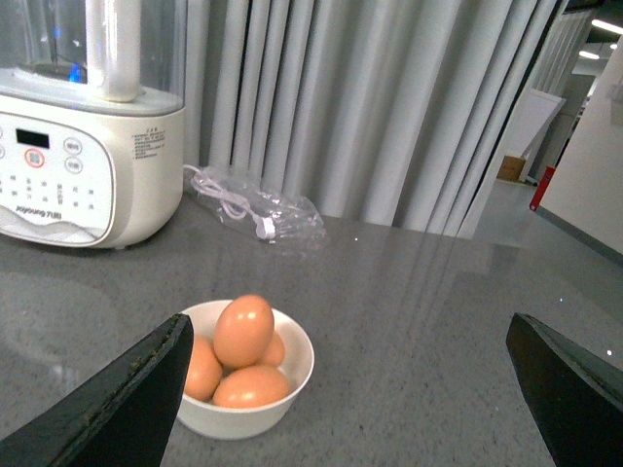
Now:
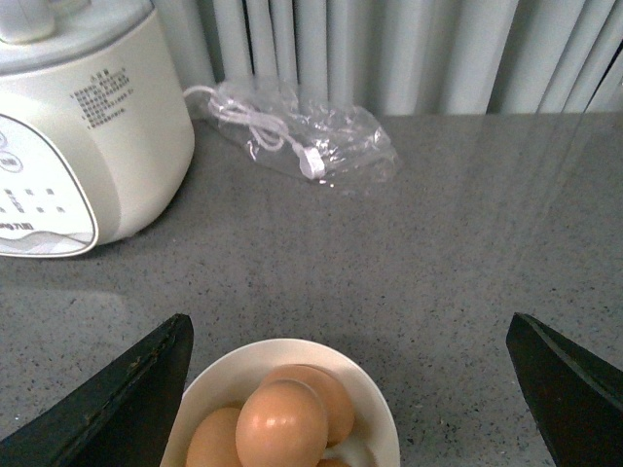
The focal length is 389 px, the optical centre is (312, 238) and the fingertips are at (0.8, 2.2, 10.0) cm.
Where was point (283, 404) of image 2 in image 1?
[249, 308]
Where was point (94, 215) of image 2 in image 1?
[114, 216]
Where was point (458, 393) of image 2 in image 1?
[353, 365]
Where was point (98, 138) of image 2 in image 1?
[136, 166]
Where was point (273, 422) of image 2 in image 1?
[240, 317]
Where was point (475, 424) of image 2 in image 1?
[363, 381]
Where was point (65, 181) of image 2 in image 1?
[106, 186]
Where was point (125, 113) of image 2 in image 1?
[156, 156]
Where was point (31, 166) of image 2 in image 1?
[88, 172]
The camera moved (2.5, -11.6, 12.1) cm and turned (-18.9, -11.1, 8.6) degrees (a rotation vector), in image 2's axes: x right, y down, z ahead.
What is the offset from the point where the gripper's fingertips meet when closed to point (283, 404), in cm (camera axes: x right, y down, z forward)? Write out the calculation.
Match in image 1: (249, 308)
Lens distortion: small
Corrected for the turn = (249, 308) rotated by (18.9, 11.1, -8.6) degrees = (327, 181)
Disparity in y = 181 - 404 = -223 px
Pixels from centre = 181 - 238 = -57 px
Depth = (focal length * move down - pixels from centre * move ahead) / disparity = (389 * (-11.6) - (-57) * 12.1) / (-223) = (-4512.4 - (-689.7)) / (-223) = -3822.7 / (-223) = 17.1 cm
Right of the camera = (x - centre x) * depth / focal length = (283 - 312) * 17.1 / 389 = -1.3 cm
Down from the camera = (y - centre y) * depth / focal length = (404 - 238) * 17.1 / 389 = 7.3 cm
Offset = (right, down, depth) - fingertips = (-1.3, 7.3, 17.1) - (0.8, 2.2, 10.0) = (-2.1, 5.1, 7.1) cm
Is that point where the fingertips would close? no
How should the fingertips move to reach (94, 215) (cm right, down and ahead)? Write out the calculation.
Match in image 1: (114, 216)
Lens distortion: small
Corrected for the turn = (114, 216) rotated by (18.9, 11.1, -8.6) degrees = (182, 112)
Disparity in y = 112 - 215 = -103 px
Pixels from centre = 112 - 238 = -126 px
Depth = (focal length * move down - pixels from centre * move ahead) / disparity = (389 * (-11.6) - (-126) * 12.1) / (-103) = (-4512.4 - (-1524.6)) / (-103) = -2987.8 / (-103) = 29.0 cm
Right of the camera = (x - centre x) * depth / focal length = (94 - 312) * 29.0 / 389 = -16.3 cm
Down from the camera = (y - centre y) * depth / focal length = (215 - 238) * 29.0 / 389 = -1.7 cm
Offset = (right, down, depth) - fingertips = (-16.3, -1.7, 29.0) - (0.8, 2.2, 10.0) = (-17.1, -3.9, 19.0) cm
Is that point where the fingertips would close? no
